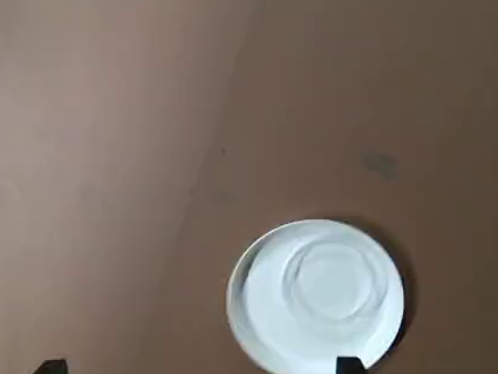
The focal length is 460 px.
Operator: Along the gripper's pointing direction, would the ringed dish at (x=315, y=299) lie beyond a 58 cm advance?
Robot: no
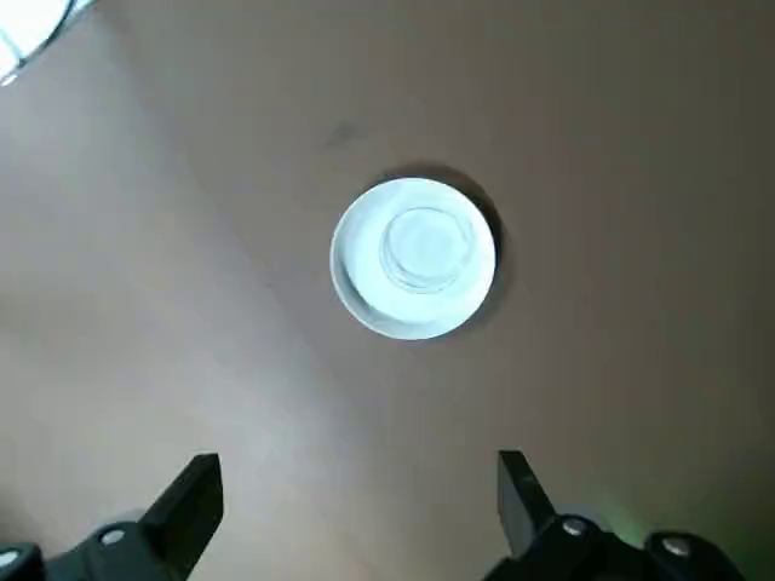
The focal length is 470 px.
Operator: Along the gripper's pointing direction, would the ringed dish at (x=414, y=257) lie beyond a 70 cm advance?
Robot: no
